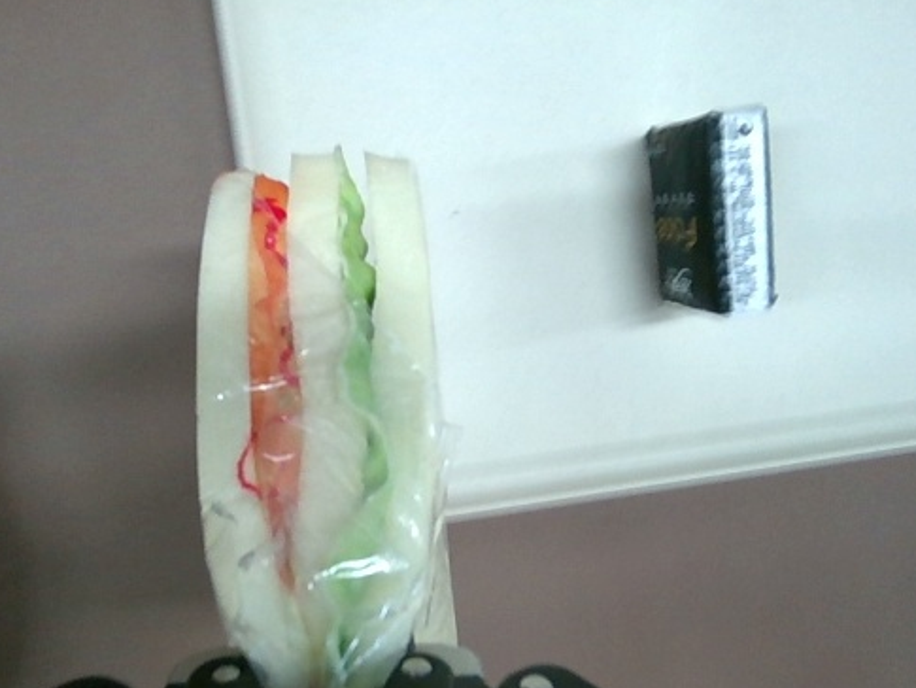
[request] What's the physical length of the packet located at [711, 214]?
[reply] Approximately 3 inches.
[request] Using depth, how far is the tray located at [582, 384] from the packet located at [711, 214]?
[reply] The distance is about 4 inches.
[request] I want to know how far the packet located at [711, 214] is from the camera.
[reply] The camera is 11 inches from the packet located at [711, 214].
